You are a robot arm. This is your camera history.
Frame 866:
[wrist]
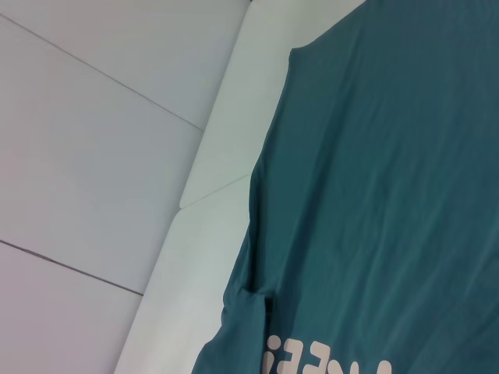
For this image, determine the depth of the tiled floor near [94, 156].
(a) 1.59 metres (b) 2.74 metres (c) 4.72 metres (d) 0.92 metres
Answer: d
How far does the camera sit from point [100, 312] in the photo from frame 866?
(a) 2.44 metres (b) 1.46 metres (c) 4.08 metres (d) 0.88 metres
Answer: d
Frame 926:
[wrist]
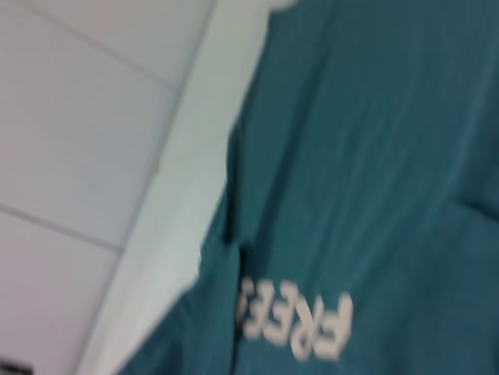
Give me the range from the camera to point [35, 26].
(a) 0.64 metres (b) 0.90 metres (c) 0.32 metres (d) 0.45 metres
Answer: b
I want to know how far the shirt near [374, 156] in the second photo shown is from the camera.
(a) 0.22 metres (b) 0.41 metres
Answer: b
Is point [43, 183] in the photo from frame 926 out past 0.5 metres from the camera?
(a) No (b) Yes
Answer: b
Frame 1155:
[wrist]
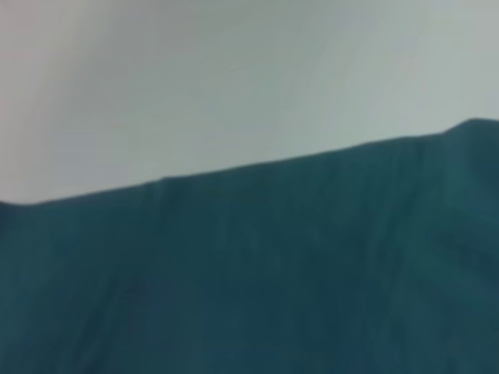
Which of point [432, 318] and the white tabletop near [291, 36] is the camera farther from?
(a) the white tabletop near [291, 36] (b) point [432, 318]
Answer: a
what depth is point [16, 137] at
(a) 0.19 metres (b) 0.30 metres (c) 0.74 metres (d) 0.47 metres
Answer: c
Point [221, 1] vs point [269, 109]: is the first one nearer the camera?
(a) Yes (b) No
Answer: b
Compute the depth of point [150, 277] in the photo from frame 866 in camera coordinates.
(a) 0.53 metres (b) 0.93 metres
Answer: b
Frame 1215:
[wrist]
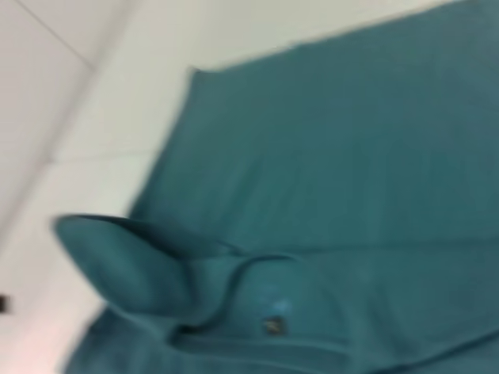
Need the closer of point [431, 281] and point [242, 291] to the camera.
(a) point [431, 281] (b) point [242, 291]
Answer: a
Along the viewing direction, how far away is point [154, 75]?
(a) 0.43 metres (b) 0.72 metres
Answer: b
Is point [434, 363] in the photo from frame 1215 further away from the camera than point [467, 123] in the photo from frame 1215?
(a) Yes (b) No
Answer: b
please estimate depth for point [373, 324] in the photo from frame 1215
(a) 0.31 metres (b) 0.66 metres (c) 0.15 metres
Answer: a
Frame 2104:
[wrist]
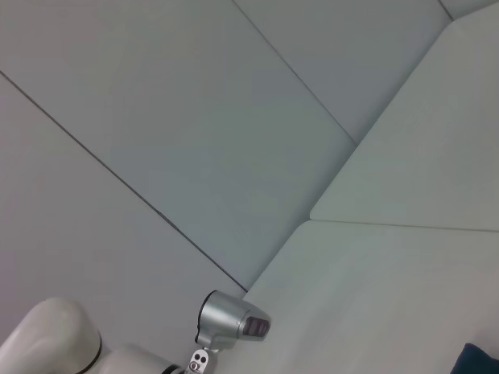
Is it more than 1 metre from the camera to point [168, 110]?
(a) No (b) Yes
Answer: a
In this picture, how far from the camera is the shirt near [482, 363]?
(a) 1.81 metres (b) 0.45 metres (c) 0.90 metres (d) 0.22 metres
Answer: b
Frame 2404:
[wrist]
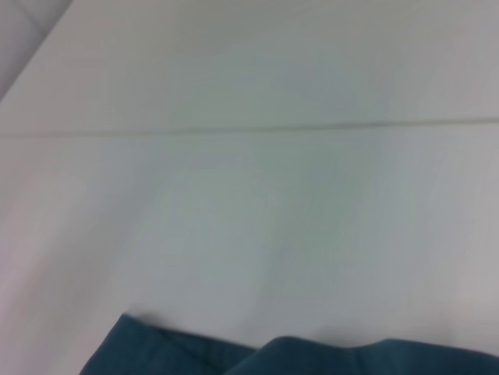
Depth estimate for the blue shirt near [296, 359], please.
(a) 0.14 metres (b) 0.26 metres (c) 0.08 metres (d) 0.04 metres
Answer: b
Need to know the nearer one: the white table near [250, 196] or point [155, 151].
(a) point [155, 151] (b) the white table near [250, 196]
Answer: b
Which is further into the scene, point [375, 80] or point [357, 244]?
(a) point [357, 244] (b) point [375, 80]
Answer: b
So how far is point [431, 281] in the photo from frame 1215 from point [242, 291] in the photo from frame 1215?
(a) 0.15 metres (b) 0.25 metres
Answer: a
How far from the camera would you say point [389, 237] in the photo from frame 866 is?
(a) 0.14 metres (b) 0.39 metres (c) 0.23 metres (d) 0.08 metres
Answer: b
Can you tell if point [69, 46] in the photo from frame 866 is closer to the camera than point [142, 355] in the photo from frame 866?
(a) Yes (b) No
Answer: b
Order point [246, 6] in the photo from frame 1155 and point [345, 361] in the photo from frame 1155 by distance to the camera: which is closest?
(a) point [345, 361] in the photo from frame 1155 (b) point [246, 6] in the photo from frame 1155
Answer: a
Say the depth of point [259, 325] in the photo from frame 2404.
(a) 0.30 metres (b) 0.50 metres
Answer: a
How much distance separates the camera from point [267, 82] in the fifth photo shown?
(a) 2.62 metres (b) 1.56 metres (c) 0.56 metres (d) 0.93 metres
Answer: d
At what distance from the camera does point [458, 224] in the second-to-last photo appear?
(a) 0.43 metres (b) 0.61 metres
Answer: b
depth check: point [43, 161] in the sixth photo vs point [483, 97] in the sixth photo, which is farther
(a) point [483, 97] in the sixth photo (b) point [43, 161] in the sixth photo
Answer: b
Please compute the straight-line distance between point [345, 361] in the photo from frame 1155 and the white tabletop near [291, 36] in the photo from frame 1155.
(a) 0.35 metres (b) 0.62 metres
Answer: a
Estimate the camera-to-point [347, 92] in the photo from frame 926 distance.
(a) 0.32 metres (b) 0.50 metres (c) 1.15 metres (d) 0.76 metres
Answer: b
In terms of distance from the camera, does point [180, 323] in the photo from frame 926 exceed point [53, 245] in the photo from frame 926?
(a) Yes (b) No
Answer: b
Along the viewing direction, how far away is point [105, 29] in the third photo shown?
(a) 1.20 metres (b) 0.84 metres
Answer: b
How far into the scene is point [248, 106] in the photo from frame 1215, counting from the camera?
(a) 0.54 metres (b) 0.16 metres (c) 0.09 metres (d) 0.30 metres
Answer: a
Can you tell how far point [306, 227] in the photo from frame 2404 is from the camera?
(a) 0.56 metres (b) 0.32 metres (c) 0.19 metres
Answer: b
